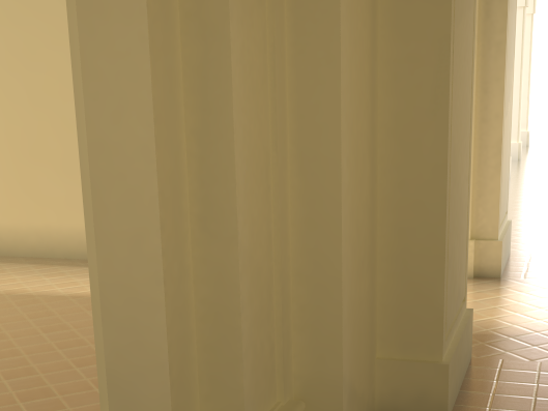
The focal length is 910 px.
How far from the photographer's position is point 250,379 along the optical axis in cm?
473

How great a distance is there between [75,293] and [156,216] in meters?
6.19

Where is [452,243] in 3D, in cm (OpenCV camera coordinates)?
(123, 27, 631)

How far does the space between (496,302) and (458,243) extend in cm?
283

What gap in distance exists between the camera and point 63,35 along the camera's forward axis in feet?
38.2

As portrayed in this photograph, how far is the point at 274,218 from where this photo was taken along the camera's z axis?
16.5 ft

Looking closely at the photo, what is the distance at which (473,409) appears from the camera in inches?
249

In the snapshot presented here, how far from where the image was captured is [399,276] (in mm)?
6107

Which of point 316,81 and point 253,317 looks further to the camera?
point 316,81

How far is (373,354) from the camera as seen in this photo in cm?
611

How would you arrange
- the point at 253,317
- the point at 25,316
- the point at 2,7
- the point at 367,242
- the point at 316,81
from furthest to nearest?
the point at 2,7 > the point at 25,316 > the point at 367,242 > the point at 316,81 > the point at 253,317

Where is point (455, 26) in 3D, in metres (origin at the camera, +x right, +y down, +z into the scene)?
(1.15, -1.12, 5.96)

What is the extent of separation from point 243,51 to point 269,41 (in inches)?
15.0

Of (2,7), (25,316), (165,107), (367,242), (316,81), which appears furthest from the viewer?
(2,7)

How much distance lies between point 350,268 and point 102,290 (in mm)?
1622

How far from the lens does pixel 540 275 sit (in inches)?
408

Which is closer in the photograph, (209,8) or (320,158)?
(209,8)

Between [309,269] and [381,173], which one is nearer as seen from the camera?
[309,269]

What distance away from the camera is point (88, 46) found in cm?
423

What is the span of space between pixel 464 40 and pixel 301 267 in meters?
2.23

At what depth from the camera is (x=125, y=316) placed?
4385 millimetres

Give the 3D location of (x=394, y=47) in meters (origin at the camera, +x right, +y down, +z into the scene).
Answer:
(0.76, -0.98, 5.91)

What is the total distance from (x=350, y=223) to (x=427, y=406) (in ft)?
5.27
